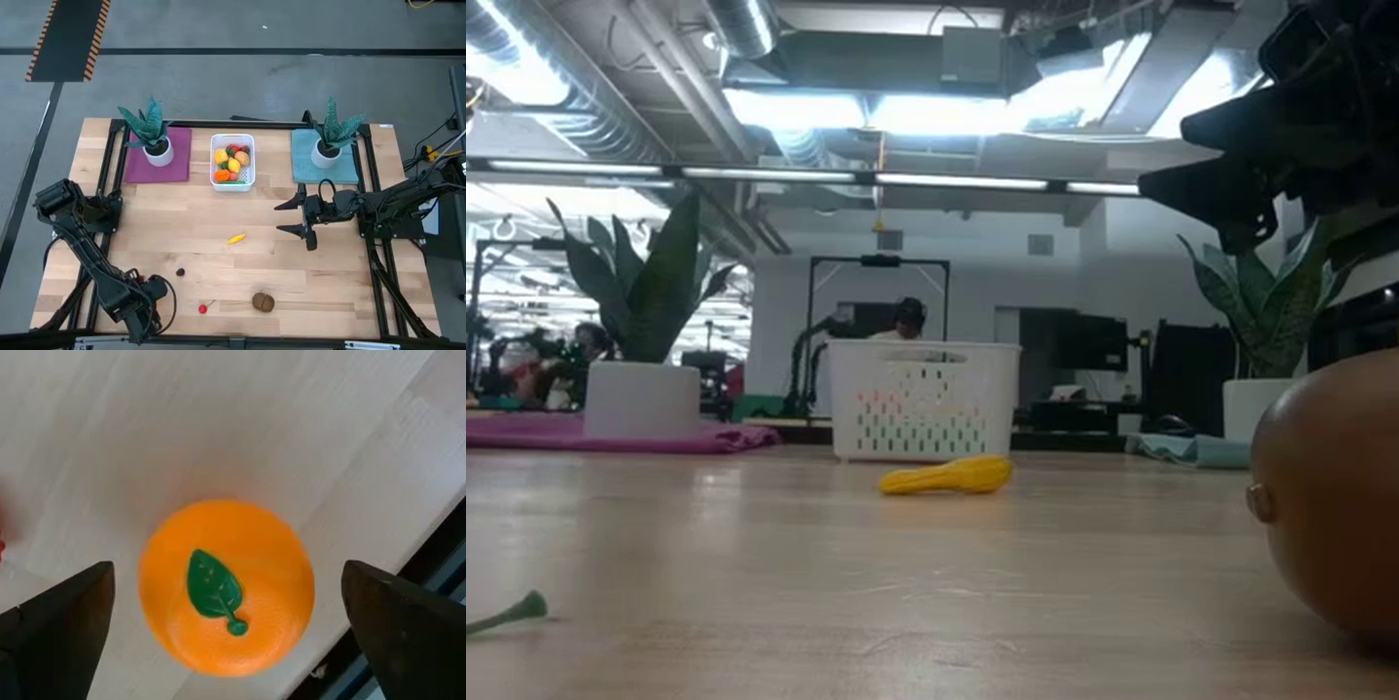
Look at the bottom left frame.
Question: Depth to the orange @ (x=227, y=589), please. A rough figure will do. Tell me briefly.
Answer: Maybe 3 inches.

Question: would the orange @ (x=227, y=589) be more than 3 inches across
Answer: No

